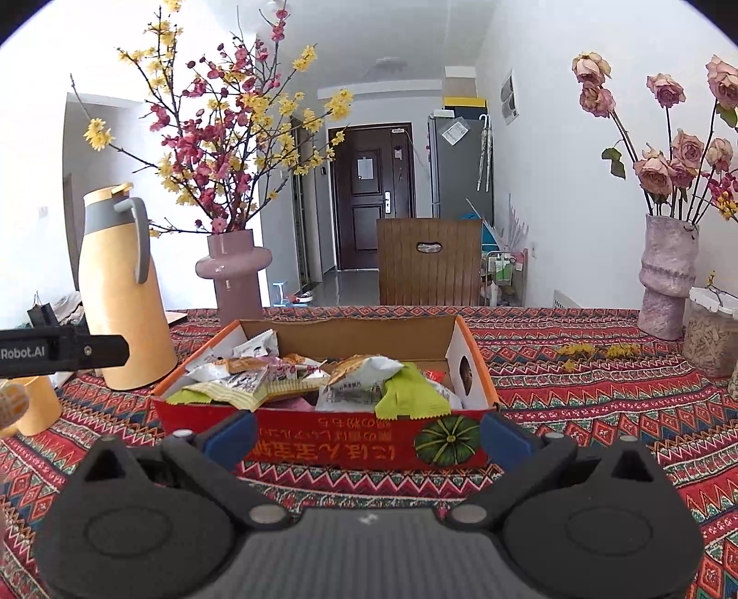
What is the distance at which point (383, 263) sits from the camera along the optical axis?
124.7cm

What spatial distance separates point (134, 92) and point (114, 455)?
4041 mm

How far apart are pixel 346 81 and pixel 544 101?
332.9cm

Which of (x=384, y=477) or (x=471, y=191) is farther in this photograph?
(x=471, y=191)

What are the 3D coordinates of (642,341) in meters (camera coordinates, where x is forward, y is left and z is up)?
(0.491, -0.508, -0.016)

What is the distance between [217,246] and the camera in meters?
0.56

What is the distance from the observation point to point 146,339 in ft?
1.43

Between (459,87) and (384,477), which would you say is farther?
(459,87)

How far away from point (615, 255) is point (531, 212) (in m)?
0.98

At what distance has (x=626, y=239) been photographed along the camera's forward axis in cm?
82.0

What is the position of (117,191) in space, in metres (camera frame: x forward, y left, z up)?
(0.357, 0.356, 0.200)

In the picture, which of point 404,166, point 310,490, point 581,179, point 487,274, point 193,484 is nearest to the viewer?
point 193,484

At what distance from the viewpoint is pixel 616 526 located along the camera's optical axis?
42mm

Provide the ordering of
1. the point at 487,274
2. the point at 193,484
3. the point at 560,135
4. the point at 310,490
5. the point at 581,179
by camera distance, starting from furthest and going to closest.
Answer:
the point at 487,274 > the point at 560,135 > the point at 581,179 > the point at 310,490 > the point at 193,484

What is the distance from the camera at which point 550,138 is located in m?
1.29

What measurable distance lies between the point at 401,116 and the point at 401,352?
4552 mm

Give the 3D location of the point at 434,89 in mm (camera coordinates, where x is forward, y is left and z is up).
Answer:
(3517, -824, 3107)

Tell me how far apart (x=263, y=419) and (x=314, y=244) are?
12.602 ft

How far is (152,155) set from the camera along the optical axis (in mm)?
2538

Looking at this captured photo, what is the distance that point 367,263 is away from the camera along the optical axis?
491.2cm

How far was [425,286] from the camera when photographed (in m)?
1.24

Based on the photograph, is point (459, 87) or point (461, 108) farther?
point (459, 87)

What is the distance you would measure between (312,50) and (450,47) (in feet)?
10.21
